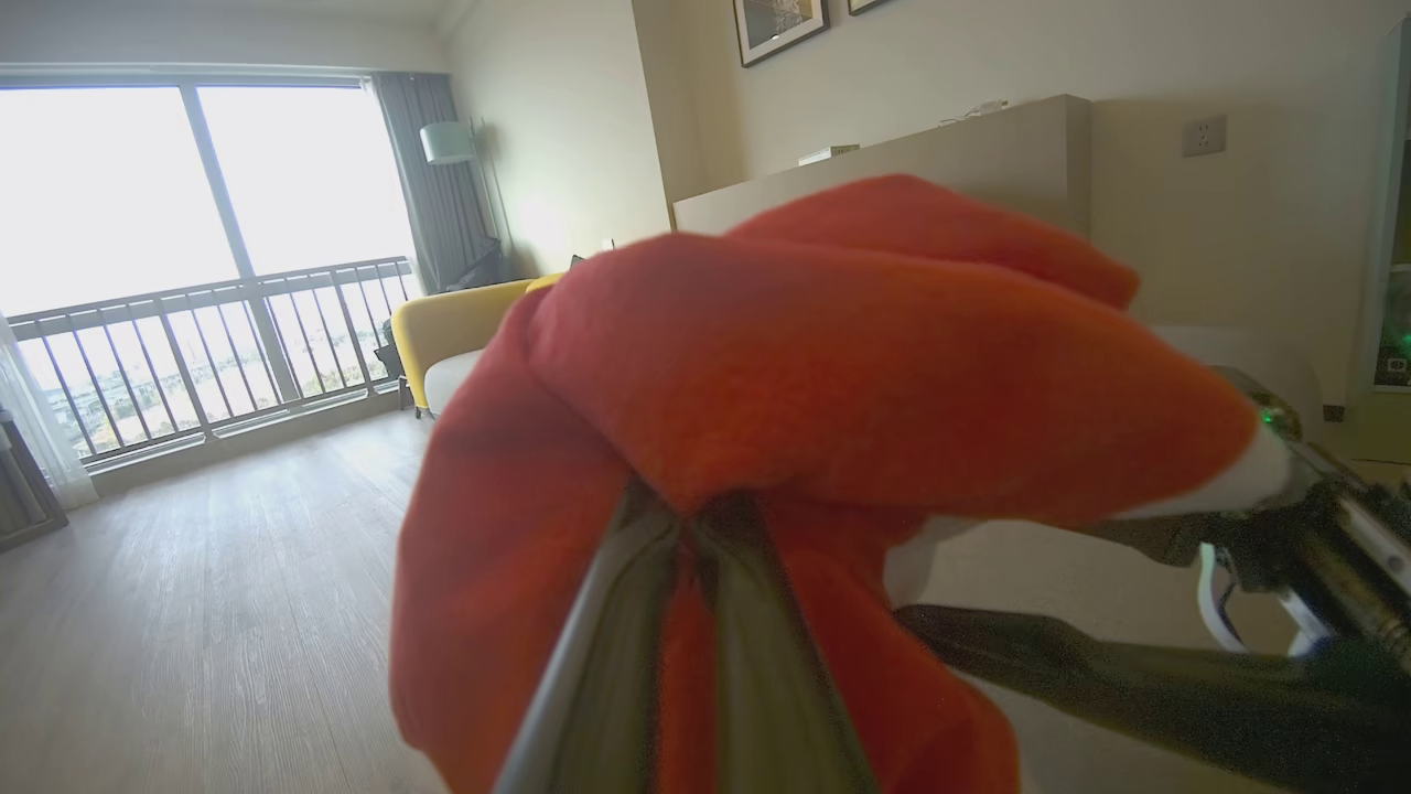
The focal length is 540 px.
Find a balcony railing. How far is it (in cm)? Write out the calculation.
Position in the image: (179, 365)
Opposite edges: (210, 283), (235, 430)
Span in the image = √((235 − 210)² + (430 − 283)²) = 149 px
Physical span ≈ 74.2 cm
Depth = focal length × physical span / span in the image = 540 × 74.2 / 149 = 268.9 cm
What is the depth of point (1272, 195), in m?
1.147
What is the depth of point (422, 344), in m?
2.435
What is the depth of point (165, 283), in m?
2.497
